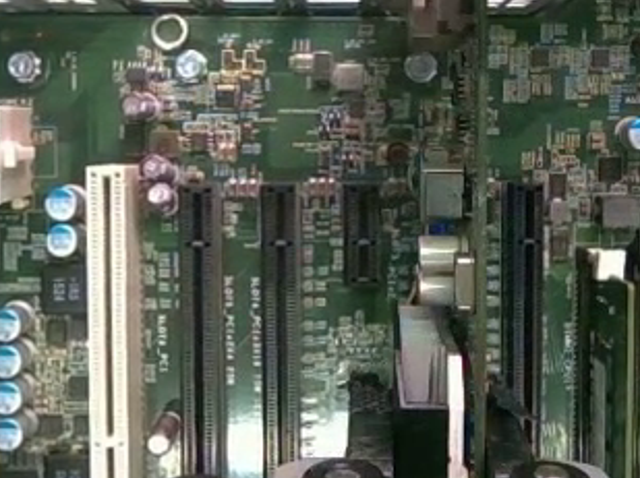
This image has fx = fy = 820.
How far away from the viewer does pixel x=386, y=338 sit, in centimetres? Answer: 21 centimetres
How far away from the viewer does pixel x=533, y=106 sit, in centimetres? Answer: 20 centimetres
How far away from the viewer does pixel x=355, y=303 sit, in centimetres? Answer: 21 centimetres
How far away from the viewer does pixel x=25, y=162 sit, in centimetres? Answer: 21 centimetres
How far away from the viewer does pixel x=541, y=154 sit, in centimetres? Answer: 21 centimetres
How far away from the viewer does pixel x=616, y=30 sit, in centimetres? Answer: 20 centimetres
